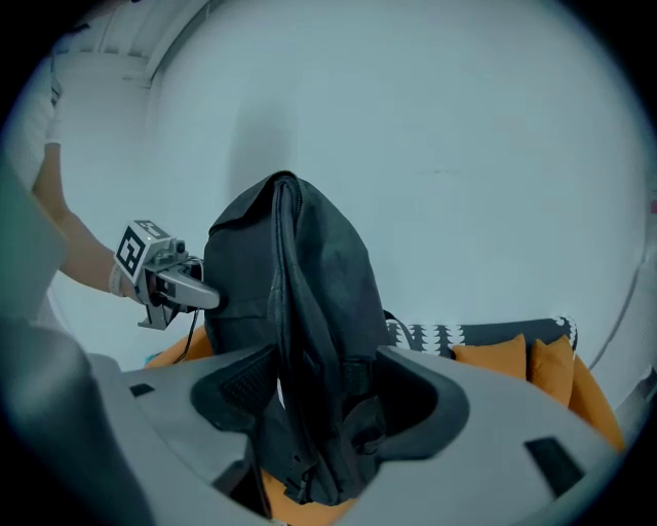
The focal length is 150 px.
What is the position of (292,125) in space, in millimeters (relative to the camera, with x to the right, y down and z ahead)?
(-99, -378, 331)

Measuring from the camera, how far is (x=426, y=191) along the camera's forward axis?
0.913 ft

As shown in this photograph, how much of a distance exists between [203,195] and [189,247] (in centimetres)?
41.2

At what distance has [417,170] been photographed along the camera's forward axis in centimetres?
27.0

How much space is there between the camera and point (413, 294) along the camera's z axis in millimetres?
362

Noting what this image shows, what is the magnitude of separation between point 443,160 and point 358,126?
0.200 meters

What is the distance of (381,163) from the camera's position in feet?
0.964

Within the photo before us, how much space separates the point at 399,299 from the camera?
0.380 meters

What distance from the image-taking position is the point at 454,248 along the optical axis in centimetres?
29.0

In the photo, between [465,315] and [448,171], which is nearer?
[448,171]

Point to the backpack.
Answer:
(293,309)

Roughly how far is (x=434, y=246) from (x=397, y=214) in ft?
0.362

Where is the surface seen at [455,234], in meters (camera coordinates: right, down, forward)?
(0.277, -0.067, 0.281)

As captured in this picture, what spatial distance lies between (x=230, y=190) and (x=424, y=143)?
0.615 metres

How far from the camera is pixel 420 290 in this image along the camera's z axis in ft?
1.156

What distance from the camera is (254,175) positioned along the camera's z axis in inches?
16.79

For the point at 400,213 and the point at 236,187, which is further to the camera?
the point at 236,187

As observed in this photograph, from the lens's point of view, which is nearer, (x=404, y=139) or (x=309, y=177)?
(x=404, y=139)
